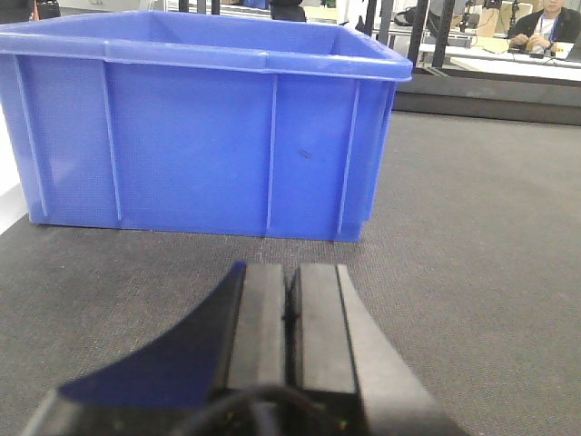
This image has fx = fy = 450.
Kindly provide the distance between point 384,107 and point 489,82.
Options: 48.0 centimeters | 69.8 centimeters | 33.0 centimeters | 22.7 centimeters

69.8 centimeters

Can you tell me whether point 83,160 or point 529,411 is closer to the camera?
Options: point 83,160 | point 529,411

point 529,411

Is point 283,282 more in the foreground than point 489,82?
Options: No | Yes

Yes

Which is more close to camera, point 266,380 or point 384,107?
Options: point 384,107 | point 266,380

point 266,380

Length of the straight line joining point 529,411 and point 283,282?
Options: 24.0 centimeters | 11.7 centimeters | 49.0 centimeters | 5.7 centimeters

24.0 centimeters

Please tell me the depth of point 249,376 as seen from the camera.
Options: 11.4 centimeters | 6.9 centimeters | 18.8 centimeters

6.9 centimeters

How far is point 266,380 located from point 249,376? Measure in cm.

0.3 centimeters

